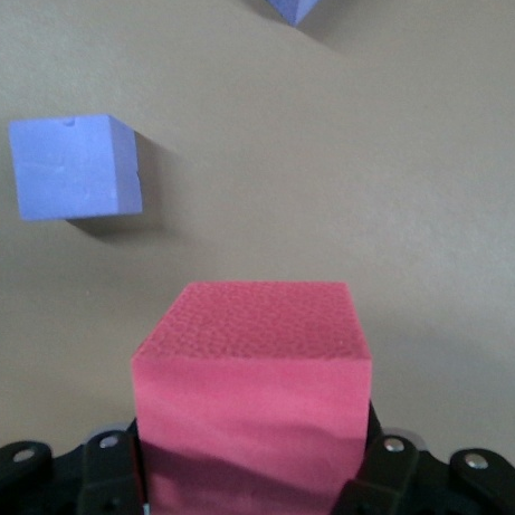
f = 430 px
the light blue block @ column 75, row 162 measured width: 7.4 cm
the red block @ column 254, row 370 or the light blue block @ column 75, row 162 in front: the red block
